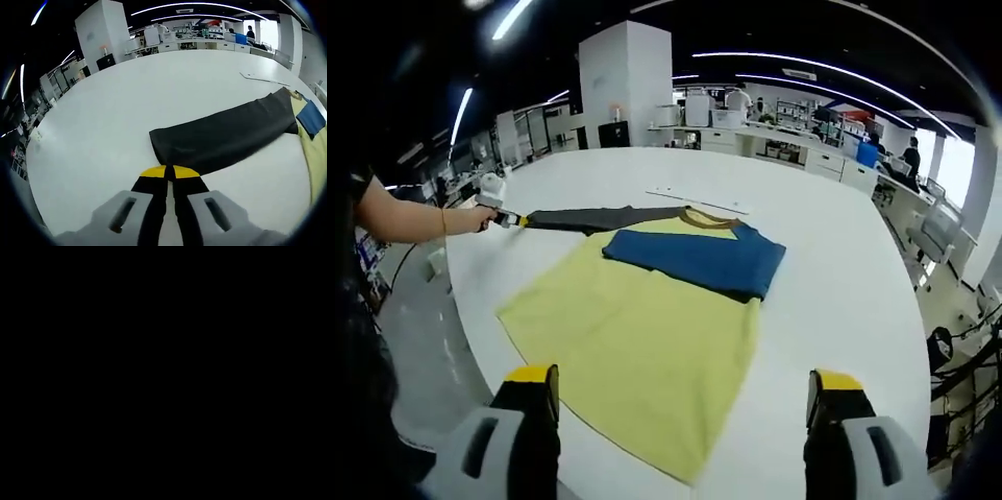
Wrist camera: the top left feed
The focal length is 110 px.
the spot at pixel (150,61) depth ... 585 millimetres
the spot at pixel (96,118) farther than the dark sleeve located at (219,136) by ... 108 millimetres
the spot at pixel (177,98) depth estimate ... 243 millimetres
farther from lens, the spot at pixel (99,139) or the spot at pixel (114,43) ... The spot at pixel (114,43)
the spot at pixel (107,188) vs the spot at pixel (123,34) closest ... The spot at pixel (107,188)
